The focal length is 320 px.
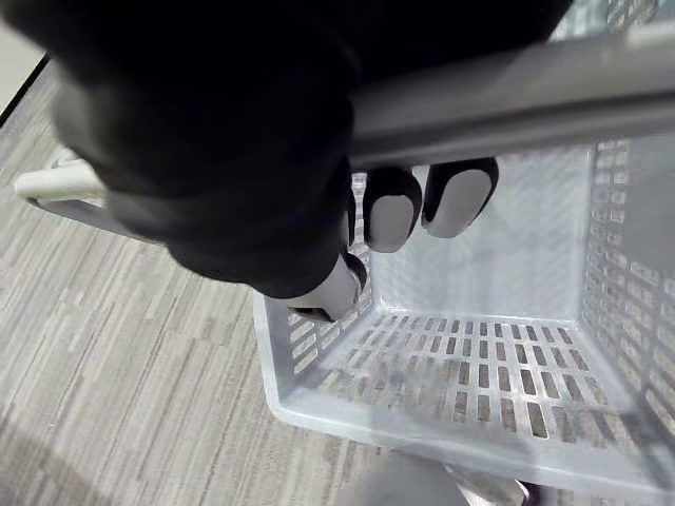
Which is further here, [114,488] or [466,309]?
[114,488]

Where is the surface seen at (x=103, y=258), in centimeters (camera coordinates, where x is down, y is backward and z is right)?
(-2.3, -117.5, -83.5)

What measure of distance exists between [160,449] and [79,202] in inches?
32.76

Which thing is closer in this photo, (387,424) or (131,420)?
(387,424)

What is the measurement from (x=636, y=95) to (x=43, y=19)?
83 millimetres

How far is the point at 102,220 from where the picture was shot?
13.6cm

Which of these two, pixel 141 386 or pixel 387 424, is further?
pixel 141 386

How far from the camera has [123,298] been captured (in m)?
1.033

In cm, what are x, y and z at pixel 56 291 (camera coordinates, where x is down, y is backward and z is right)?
(10.4, -123.1, -106.4)

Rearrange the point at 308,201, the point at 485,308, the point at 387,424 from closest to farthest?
the point at 308,201, the point at 387,424, the point at 485,308

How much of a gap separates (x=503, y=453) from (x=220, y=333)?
0.737 m

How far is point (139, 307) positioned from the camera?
0.981 m

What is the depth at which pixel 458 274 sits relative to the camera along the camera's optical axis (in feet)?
1.082

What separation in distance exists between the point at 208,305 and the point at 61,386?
1.960 feet

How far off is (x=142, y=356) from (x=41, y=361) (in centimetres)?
52.4

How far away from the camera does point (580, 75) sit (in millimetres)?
50

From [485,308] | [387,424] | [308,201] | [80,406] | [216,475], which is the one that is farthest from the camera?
[80,406]

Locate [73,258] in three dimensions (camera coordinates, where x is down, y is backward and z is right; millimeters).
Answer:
(-25, -1271, -1027)

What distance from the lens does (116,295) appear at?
1.056 m

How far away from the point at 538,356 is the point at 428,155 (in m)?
0.255

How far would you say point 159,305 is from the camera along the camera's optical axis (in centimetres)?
94.4

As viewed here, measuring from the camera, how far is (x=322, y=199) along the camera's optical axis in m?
0.062

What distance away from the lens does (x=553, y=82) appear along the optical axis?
0.172ft
